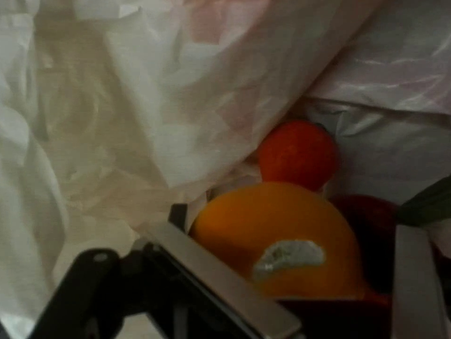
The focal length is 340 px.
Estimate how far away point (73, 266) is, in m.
0.102
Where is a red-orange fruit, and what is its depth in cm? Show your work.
Location: (296, 153)
Endpoints: (259, 145), (338, 161)
Size in pixels = √((338 − 259)² + (161 − 145)²) = 81 px
Physical size ≈ 4.6 cm
Depth = focal length × physical size ÷ size in pixels = 340 × 4.6 ÷ 81 = 19.3 cm
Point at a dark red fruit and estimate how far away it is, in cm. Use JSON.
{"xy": [369, 212], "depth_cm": 15.3}
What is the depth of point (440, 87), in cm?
16.2
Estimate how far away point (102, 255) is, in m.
0.107
